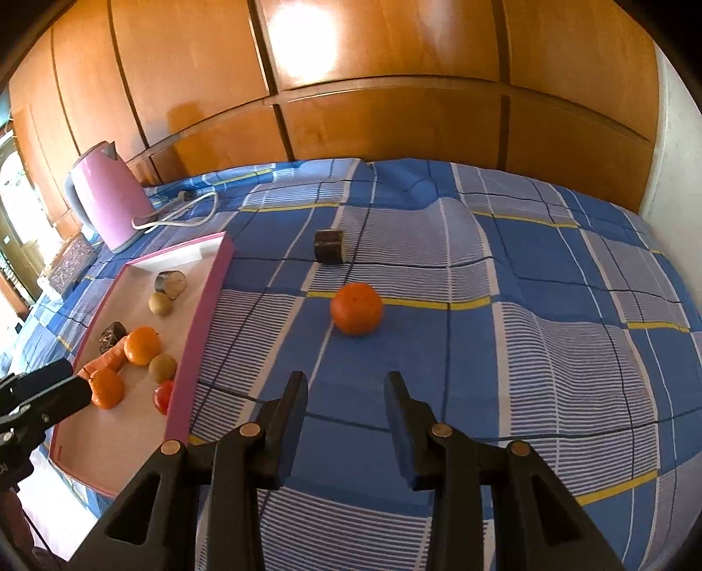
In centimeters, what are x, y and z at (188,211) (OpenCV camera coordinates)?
(-31.2, -18.8, 44.6)

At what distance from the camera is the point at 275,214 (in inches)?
14.21

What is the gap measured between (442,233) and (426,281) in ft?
0.245

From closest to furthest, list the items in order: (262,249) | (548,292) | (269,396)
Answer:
(269,396), (548,292), (262,249)

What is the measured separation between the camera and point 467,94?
295mm

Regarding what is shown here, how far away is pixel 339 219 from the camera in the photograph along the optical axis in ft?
1.056

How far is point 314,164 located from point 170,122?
1.209ft

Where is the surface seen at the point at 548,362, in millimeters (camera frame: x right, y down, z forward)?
(143, 40, 148)

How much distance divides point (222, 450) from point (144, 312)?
289 millimetres

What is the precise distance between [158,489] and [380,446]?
0.129m

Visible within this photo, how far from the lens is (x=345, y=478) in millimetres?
136

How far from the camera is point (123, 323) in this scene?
0.254m

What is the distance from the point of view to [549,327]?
0.178 meters

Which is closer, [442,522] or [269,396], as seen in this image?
[442,522]

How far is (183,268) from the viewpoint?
0.308m

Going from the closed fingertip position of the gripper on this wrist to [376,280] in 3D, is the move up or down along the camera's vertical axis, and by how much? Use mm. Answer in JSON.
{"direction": "up", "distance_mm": 60}

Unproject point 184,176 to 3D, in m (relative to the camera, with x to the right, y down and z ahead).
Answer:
(-0.383, -0.309, 0.505)

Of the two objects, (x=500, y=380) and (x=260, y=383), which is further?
(x=260, y=383)

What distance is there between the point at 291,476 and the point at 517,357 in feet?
0.556

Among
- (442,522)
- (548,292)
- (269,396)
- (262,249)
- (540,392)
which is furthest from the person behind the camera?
(262,249)

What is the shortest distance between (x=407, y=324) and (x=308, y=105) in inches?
16.09

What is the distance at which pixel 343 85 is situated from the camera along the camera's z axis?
13.07 inches

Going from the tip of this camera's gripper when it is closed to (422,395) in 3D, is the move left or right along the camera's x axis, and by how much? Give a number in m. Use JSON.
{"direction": "right", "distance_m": 0.050}

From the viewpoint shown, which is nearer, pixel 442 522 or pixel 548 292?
pixel 442 522

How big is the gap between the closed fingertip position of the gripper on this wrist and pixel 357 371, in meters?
0.058

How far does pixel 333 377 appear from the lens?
185 mm

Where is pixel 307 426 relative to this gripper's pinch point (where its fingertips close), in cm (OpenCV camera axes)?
(-2.6, 4.1, 3.3)
